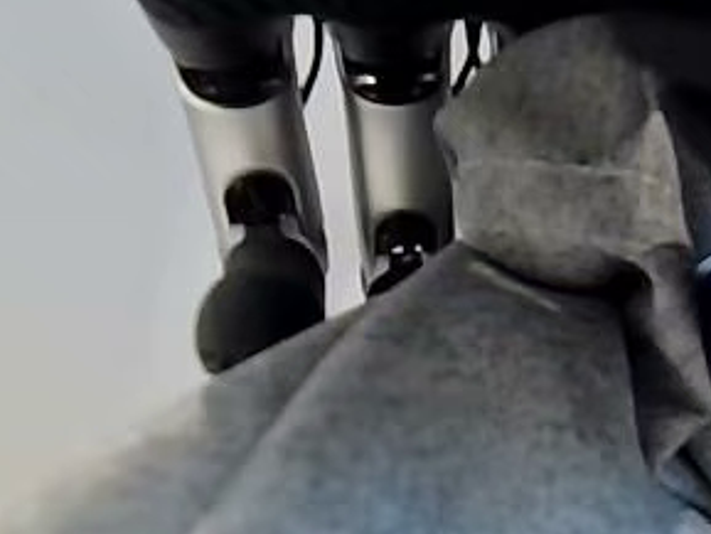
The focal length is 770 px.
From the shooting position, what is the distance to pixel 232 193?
0.467ft

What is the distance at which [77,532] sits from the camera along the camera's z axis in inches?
3.27

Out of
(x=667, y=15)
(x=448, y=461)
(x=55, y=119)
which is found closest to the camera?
(x=667, y=15)

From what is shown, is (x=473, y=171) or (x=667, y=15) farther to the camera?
(x=473, y=171)

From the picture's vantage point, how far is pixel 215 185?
0.143 m

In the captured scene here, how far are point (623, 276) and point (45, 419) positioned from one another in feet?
1.428

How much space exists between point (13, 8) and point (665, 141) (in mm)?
449

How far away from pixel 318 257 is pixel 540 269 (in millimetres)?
55

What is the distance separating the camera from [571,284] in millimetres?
100

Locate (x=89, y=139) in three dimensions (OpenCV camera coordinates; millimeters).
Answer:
(-148, -70, 474)

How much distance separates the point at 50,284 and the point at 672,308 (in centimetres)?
43.3

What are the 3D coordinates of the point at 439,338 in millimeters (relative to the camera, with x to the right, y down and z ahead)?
(11, 9, 97)

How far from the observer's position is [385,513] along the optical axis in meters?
0.082

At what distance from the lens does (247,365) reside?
10.0 cm

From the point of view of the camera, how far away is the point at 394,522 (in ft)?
0.266

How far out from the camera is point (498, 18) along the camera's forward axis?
9.3 cm

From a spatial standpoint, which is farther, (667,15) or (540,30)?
(540,30)

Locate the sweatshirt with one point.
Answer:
[557,161]
